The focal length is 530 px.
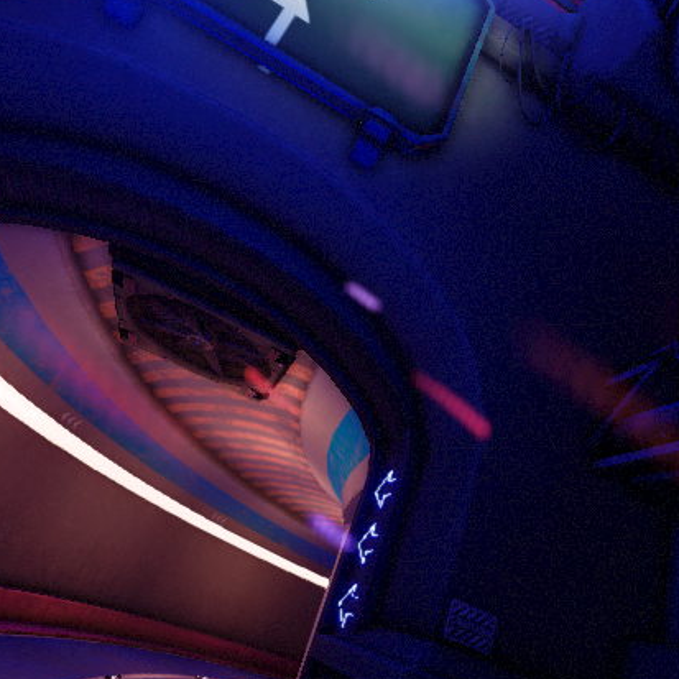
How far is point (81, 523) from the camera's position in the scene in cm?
2716

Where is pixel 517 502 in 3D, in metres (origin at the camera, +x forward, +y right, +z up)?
(9.30, 3.27, -3.02)

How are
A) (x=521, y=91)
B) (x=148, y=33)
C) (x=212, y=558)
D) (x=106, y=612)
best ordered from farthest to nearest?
(x=212, y=558) → (x=106, y=612) → (x=521, y=91) → (x=148, y=33)

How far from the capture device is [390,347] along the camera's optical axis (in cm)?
1275

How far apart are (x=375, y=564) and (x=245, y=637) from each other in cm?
3527

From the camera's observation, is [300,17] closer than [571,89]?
Yes

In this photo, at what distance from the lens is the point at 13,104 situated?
1119 centimetres

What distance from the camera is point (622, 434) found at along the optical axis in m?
9.83

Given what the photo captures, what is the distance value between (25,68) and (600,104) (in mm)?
13137

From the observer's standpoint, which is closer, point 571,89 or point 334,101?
point 334,101

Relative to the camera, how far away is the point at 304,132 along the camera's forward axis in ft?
36.0

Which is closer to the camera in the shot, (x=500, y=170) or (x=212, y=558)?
(x=500, y=170)

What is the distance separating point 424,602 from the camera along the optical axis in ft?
28.3

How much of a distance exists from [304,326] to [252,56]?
6292 millimetres

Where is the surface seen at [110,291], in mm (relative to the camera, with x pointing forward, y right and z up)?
(18187, -7659, 1480)

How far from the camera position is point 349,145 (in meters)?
11.2

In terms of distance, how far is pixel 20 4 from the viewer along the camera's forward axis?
990 centimetres

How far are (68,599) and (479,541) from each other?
26.4 meters

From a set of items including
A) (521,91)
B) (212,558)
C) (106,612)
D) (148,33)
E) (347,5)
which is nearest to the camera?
(148,33)

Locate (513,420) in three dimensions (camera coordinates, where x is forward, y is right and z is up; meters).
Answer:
(9.98, 3.39, -1.60)

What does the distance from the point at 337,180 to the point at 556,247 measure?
527 cm

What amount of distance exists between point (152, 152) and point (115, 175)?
3.08 feet

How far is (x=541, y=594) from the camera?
8739 millimetres
